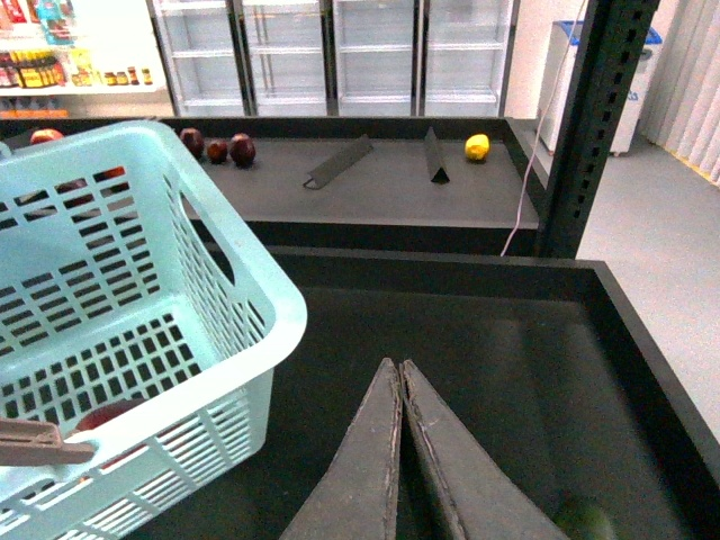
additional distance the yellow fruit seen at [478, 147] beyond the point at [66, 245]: 87.9 cm
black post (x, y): [591, 125]
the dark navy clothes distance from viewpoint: not in frame
